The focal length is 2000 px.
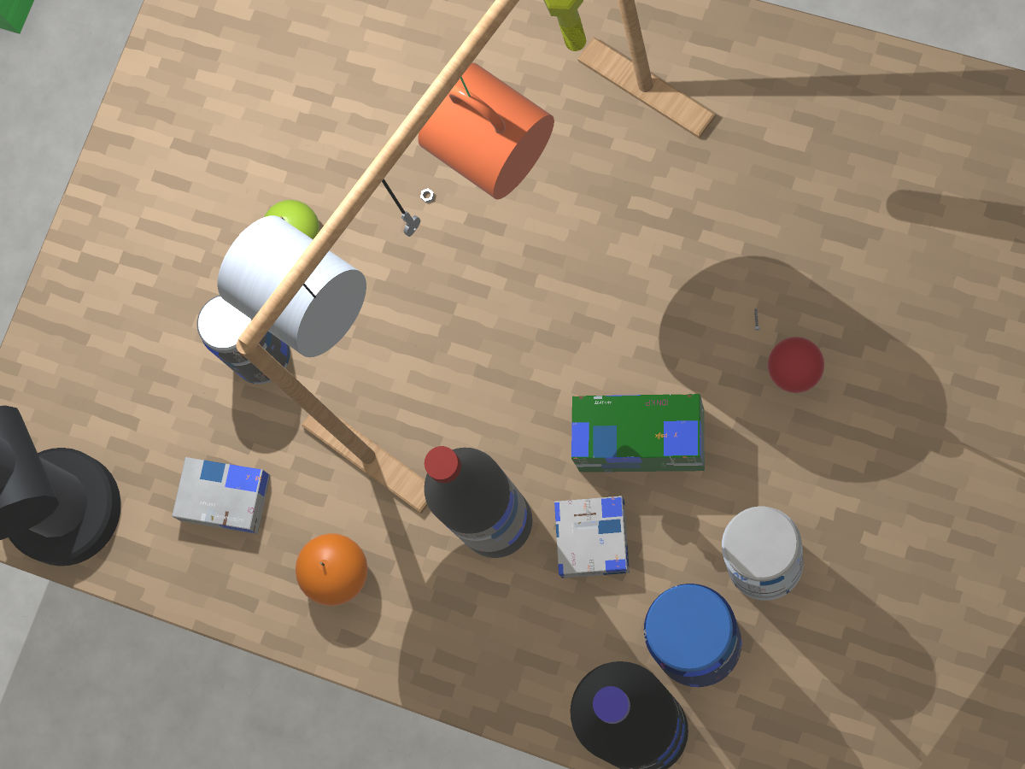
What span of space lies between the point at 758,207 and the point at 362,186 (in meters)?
0.580

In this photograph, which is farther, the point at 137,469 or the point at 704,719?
the point at 137,469

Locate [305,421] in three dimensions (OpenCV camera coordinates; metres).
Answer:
(-0.217, 0.039, 2.094)

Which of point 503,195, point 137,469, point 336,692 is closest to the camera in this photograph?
point 503,195

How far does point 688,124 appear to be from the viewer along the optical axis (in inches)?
82.95

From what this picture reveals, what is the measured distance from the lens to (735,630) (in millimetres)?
1871

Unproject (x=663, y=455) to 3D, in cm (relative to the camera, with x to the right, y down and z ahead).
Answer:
(14.8, 7.0, 196.7)

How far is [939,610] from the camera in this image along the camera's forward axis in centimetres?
196.0

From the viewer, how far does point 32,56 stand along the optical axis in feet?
10.104

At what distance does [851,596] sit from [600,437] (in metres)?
0.294

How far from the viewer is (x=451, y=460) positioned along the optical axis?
1.760 metres

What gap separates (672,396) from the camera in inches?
77.94

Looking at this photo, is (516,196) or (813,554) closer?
(813,554)

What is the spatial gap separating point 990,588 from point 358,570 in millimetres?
624

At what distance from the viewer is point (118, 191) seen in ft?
7.226

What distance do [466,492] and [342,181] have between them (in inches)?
19.26

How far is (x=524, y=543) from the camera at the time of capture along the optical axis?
2.039m
